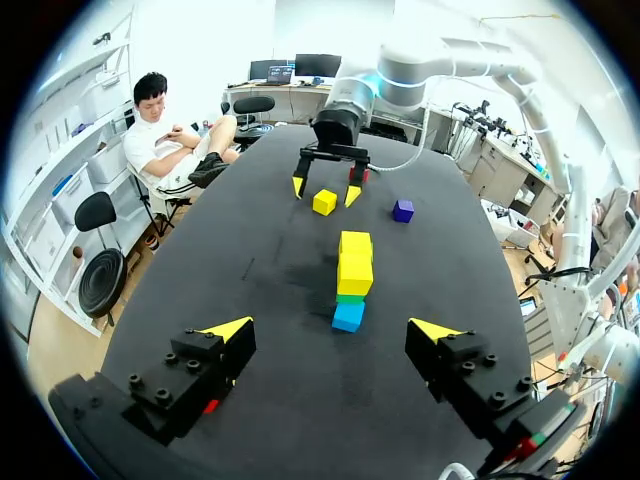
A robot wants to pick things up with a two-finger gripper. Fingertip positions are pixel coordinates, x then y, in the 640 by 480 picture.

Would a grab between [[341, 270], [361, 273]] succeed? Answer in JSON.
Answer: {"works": false, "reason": "too_narrow"}

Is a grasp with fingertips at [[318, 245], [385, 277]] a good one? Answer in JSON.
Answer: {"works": true}

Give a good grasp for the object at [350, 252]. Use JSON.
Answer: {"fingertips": [[327, 269], [374, 274]]}

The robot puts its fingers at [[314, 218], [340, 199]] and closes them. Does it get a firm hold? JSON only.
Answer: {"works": false, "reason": "blocked"}

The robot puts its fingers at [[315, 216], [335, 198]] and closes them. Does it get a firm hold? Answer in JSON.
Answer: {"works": true}

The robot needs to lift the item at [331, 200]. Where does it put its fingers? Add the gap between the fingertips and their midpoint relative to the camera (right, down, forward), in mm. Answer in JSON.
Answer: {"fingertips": [[312, 200], [337, 212]], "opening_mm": 54, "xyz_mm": [-9, -70, 380]}

